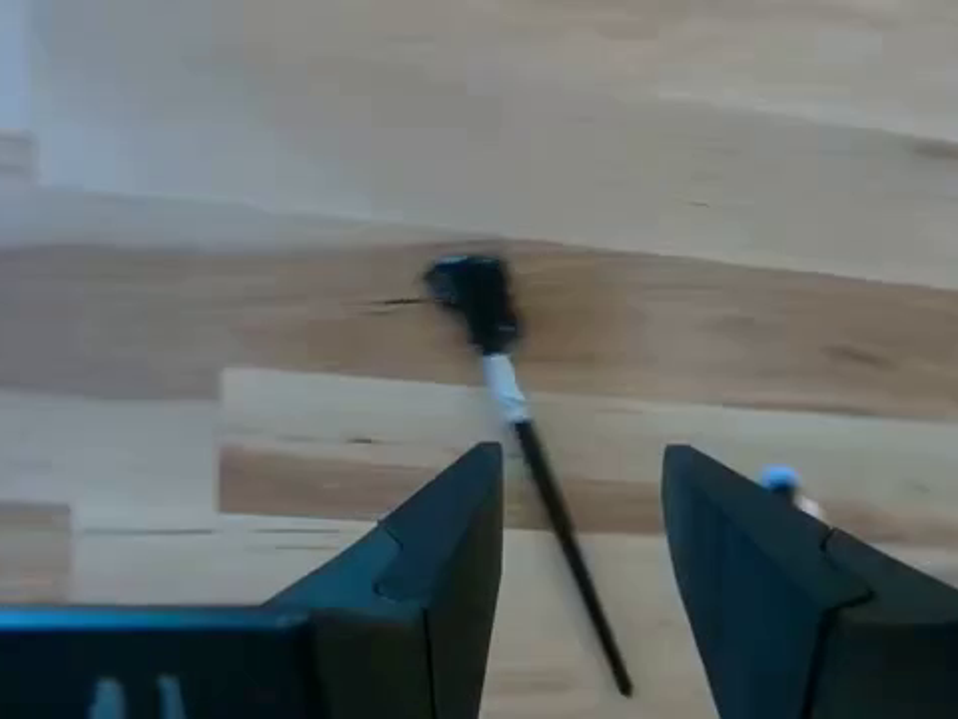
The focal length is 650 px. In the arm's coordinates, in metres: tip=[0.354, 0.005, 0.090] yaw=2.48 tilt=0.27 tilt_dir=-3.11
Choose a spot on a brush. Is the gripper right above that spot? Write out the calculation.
Brush: at (521, 432)
Going straight down, the gripper lands at: (511, 380)
Error right in the image ≈ 0.002 m
Error up in the image ≈ -0.016 m
Image right, in the arm's axes = (cos(yaw), sin(yaw)) = (cos(2.48), sin(2.48)) = (-0.789, 0.614)
Image up, in the arm's axes = (-sin(yaw), cos(yaw)) = (-0.614, -0.789)
Move = error right × image right + error up × image up = 0.002 × (-0.789, 0.614) + (-0.016) × (-0.614, -0.789) = (0.008, 0.014) m
Target = tip + move = (0.354, 0.005) + (0.008, 0.014) = (0.362, 0.019) m
Length of the move = √(0.008² + 0.014²) = 0.016 m
Lined up (within 0.02 m)? 0.016 < 0.02, so yes
